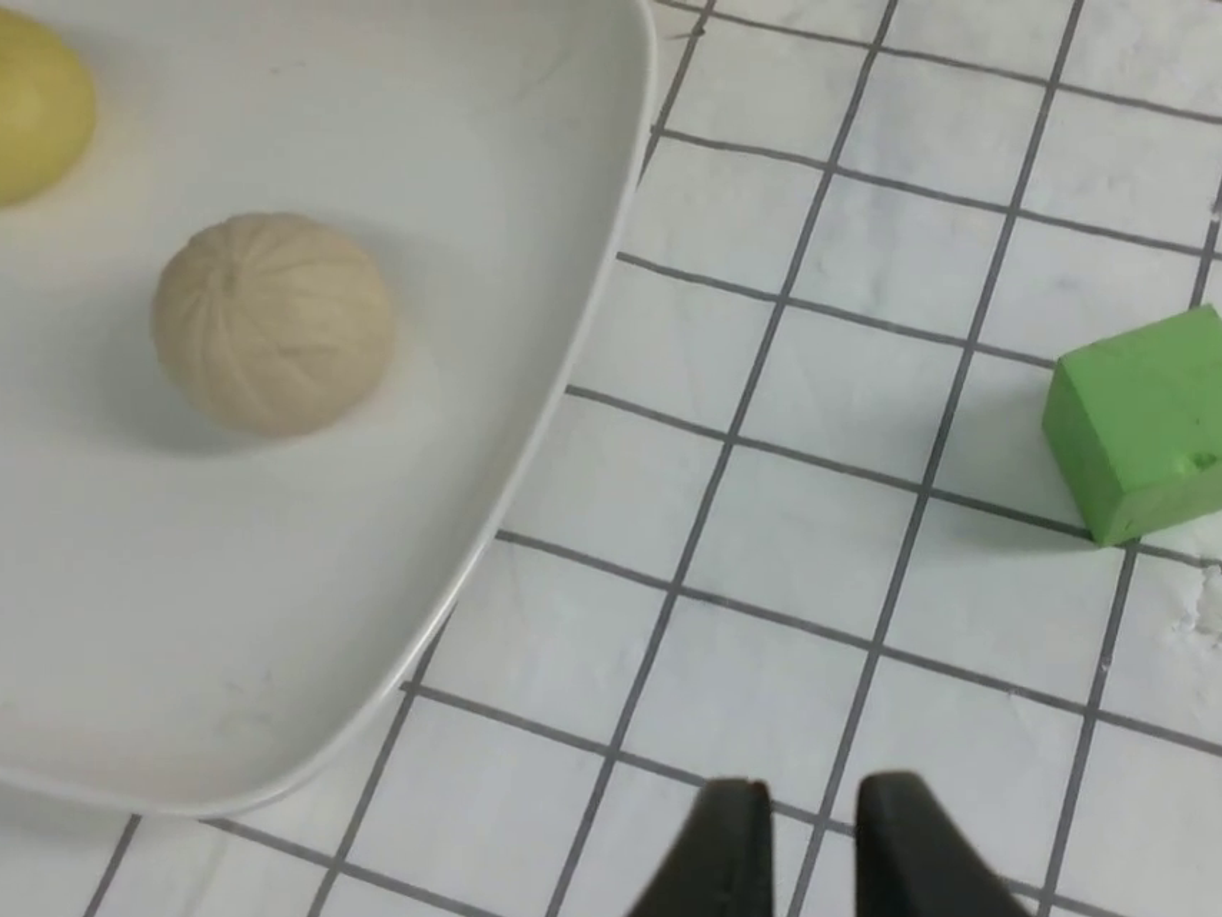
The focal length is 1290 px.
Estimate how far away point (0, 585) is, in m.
0.299
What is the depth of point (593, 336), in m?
0.325
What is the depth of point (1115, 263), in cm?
32.1
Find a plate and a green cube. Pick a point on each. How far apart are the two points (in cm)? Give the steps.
Plate: at (98, 602), depth ≈ 29.5 cm
Green cube: at (1162, 422), depth ≈ 26.5 cm
Difference in the image plane ≈ 23.4 cm
Depth difference = 29.5 − 26.5 = 3.0 cm
Straight-line distance = √(difference in the image plane² + depth difference²) = √(23.4² + 3.0²) = 23.6 cm
